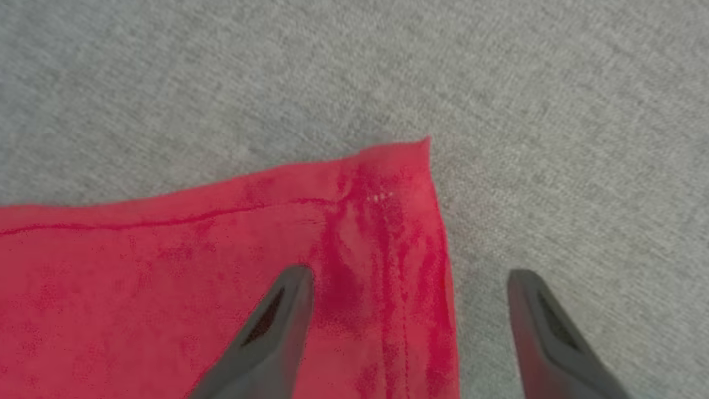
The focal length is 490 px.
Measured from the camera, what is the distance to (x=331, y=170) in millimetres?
127

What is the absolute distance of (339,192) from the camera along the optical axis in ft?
0.411

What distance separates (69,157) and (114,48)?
0.100 feet

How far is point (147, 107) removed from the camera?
0.434 ft

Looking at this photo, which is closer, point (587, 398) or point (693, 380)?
point (587, 398)

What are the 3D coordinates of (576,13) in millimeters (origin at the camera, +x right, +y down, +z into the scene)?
(61, -51, 134)

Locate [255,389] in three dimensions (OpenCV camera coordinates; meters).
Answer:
(-0.015, 0.030, 0.076)

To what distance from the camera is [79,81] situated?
0.133 meters

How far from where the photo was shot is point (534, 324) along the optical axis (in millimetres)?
89

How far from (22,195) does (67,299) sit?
0.098 ft

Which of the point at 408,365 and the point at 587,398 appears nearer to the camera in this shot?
the point at 587,398

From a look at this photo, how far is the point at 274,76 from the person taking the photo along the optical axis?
132mm

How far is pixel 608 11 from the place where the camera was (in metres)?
0.134

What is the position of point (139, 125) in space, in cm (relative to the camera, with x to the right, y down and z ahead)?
(-5.5, -1.9, 13.2)

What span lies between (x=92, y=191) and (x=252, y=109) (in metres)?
0.047

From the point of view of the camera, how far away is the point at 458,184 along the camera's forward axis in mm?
130

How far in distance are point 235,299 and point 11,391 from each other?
6.4 centimetres

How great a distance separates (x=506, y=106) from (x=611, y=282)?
5.6cm

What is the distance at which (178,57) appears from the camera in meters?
0.132

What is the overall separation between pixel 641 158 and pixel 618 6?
1.69 inches
